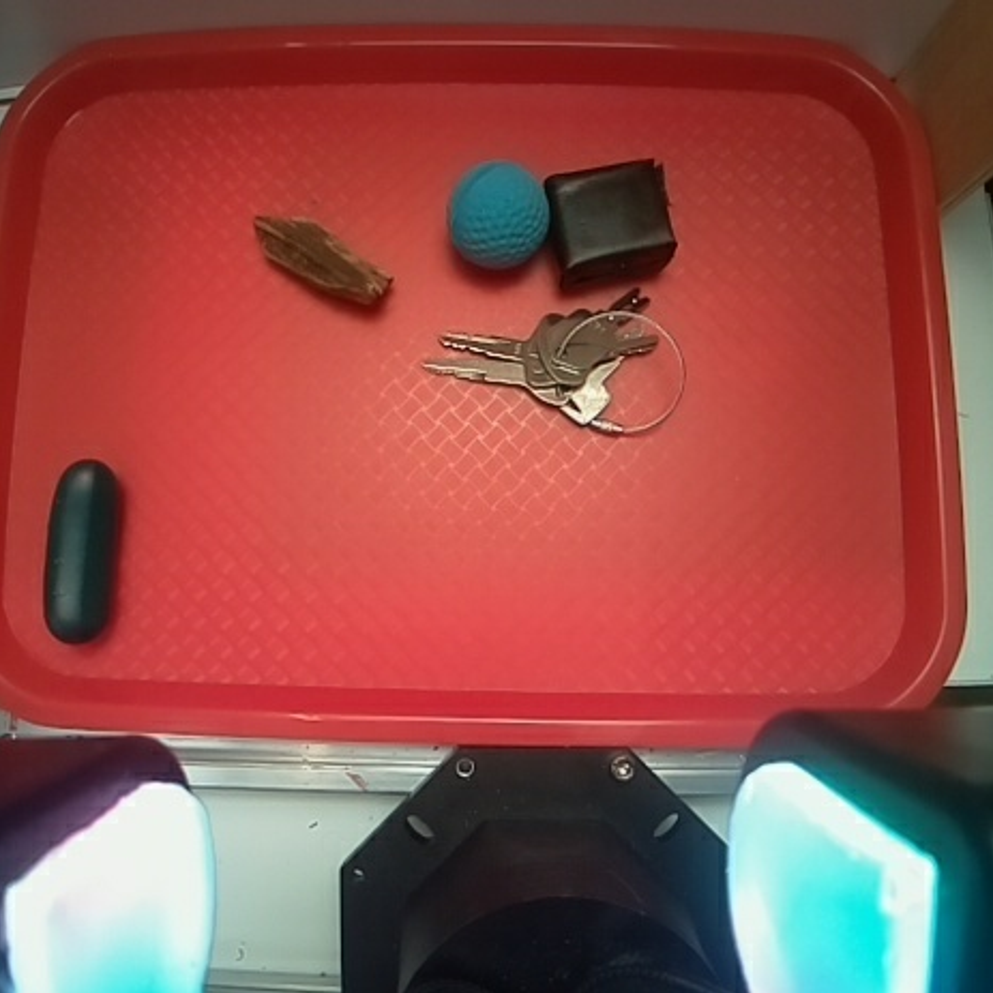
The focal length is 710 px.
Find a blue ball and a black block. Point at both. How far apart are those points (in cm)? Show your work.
Blue ball: at (500, 219), depth ≈ 26.9 cm
Black block: at (612, 224), depth ≈ 27.9 cm
Offset in the image plane ≈ 4.6 cm
Depth offset = 27.9 − 26.9 = 1.0 cm
Straight-line distance = √(offset in the image plane² + depth offset²) = √(4.6² + 1.0²) = 4.7 cm
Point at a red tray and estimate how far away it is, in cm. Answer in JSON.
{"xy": [438, 623], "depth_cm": 28.4}
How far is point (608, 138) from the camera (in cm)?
30.2
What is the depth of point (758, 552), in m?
0.285
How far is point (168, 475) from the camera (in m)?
0.292
